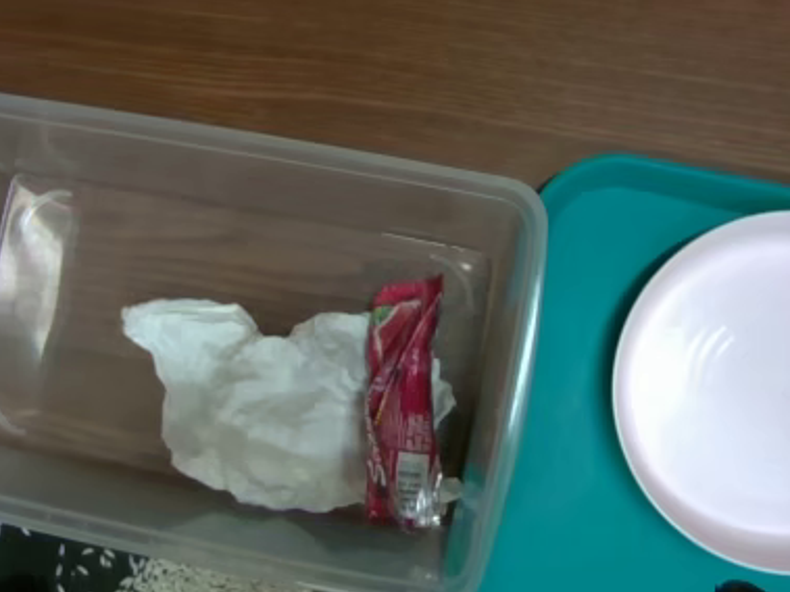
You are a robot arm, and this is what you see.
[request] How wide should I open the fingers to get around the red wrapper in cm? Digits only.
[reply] 3.5
